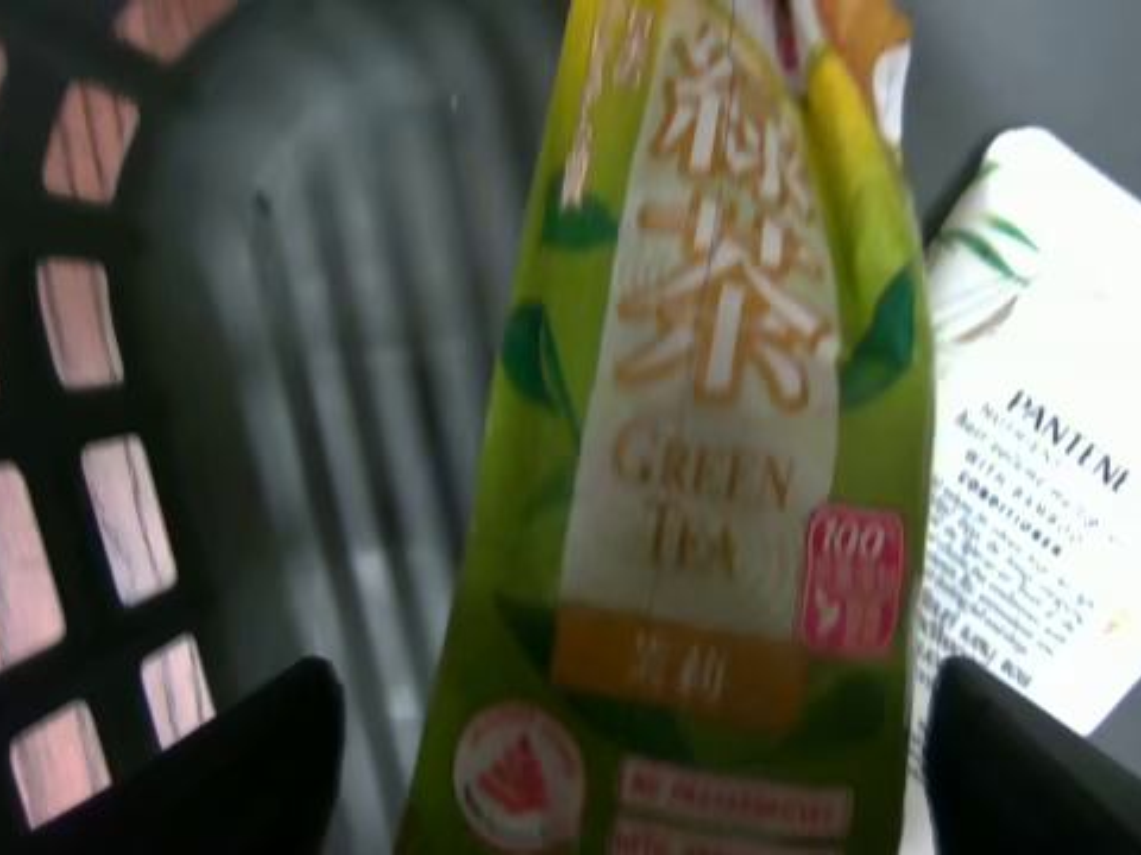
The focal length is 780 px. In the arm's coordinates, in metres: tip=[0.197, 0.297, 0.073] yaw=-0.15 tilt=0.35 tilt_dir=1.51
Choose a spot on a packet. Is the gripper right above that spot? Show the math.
Packet: at (669, 716)
Going straight down, the gripper lands at: (614, 704)
Offset right in the picture: about 0.006 m
Offset up in the picture: about 0.006 m
Picture right, in the arm's axes = (cos(yaw), sin(yaw)) = (cos(-0.15), sin(-0.15)) = (0.989, -0.149)
Picture up, in the arm's axes = (-sin(yaw), cos(yaw)) = (0.149, 0.989)
Move = offset right * picture right + offset up * picture up = 0.006 * (0.989, -0.149) + 0.006 * (0.149, 0.989) = (0.007, 0.005) m
Target = tip + move = (0.197, 0.297) + (0.007, 0.005) = (0.204, 0.302) m
Length of the move = sqrt(0.007^2 + 0.005^2) = 0.009 m
Lined up (within 0.02 m)? 0.009 < 0.02, so yes
